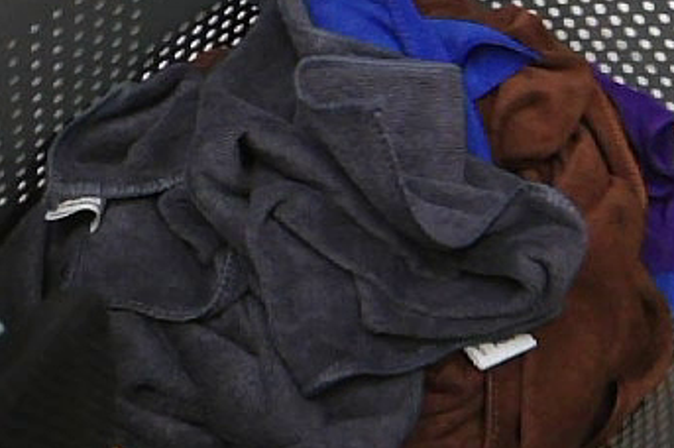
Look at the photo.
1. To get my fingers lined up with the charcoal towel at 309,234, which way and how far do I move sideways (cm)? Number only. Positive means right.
-3.3
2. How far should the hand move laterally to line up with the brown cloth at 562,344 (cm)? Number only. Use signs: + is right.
+6.8
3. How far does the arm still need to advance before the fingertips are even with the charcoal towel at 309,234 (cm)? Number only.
23.4
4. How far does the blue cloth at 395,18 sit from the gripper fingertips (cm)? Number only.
36.0
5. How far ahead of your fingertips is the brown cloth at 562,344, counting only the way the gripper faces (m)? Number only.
0.227
